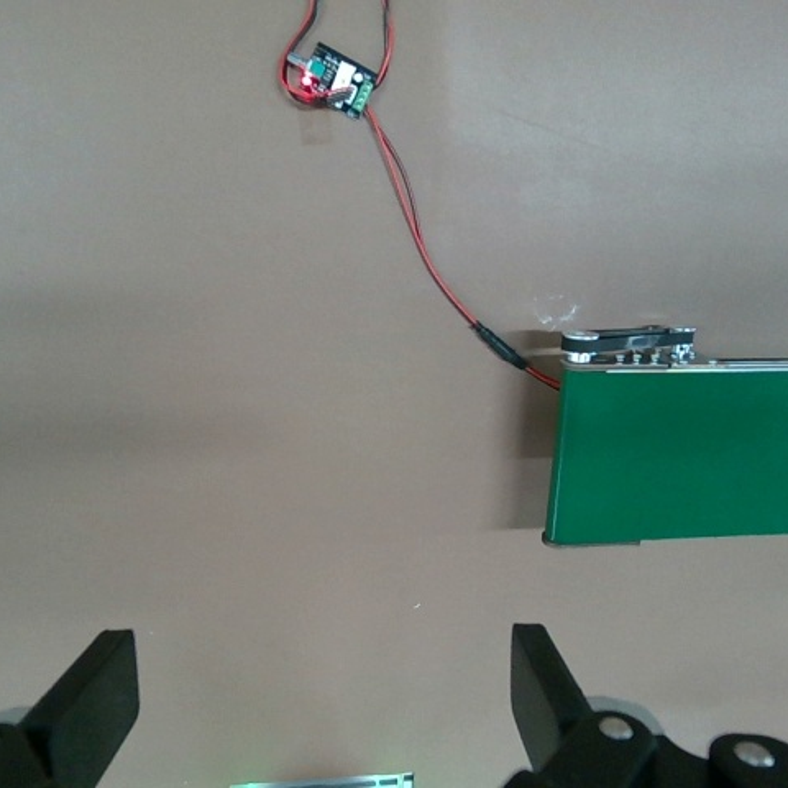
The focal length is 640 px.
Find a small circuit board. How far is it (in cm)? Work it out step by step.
Pixel: (332, 73)
Endpoints: (307, 64), (369, 99)
Size in pixels = √((369 - 307)² + (99 - 64)²) = 71 px
True size ≈ 5.0 cm
Distance from the camera = focal length · true size / size in pixels = 640 · 5.0 / 71 = 45.1 cm
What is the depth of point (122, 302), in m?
0.503
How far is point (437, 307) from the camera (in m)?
0.531
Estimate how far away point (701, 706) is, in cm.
69.4
